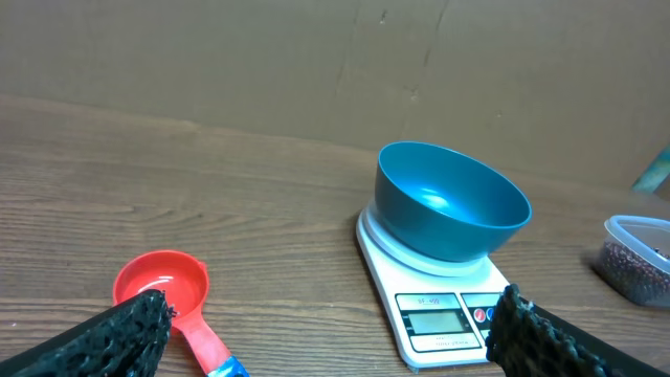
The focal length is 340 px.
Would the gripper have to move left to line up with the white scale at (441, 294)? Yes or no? no
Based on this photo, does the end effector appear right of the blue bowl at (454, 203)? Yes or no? no
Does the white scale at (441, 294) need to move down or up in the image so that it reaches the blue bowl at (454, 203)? up
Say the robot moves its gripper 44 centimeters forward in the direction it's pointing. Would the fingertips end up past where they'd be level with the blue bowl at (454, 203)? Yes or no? yes
